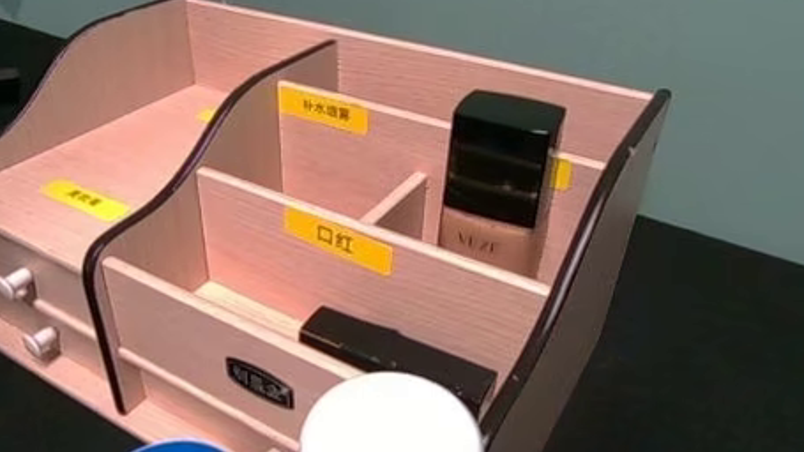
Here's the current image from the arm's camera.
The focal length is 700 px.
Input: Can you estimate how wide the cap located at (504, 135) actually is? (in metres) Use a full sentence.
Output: Edge to edge, the cap located at (504, 135) spans 0.036 m.
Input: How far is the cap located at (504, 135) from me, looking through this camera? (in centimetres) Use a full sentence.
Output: The estimated depth of the cap located at (504, 135) from the camera is 24.8 cm.
